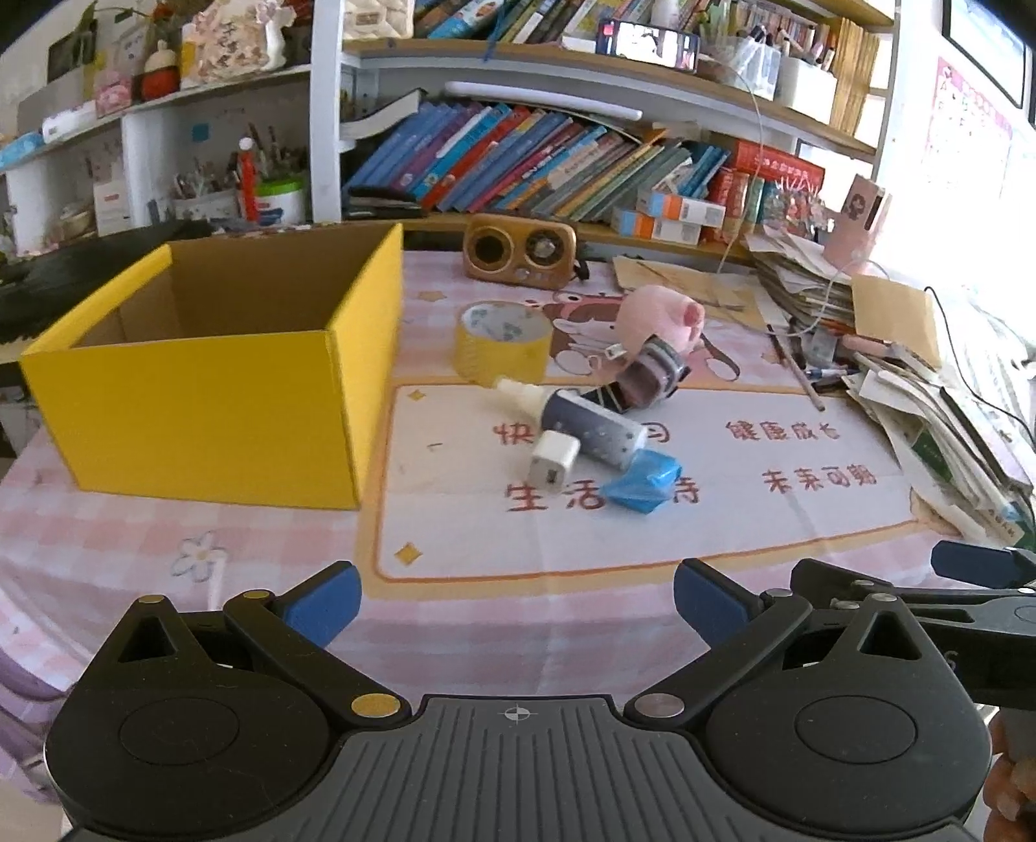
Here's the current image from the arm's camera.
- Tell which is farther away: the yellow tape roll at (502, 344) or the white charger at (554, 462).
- Comparing the white charger at (554, 462) and the yellow tape roll at (502, 344), the more distant object is the yellow tape roll.
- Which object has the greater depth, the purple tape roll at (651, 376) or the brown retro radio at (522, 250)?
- In this photo, of the purple tape roll at (651, 376) and the brown retro radio at (522, 250), the more distant one is the brown retro radio.
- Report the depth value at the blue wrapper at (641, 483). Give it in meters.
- The image puts the blue wrapper at (641, 483) at a depth of 0.293 m.
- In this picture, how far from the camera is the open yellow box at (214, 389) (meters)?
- Measured from the camera, the open yellow box at (214, 389) is 0.214 m away.
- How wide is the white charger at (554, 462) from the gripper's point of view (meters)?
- The estimated width of the white charger at (554, 462) is 0.026 m.
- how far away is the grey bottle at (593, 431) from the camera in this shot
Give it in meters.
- The grey bottle at (593, 431) appears at a camera distance of 0.324 m.
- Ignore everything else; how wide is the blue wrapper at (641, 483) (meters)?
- For the blue wrapper at (641, 483), the width is 0.032 m.
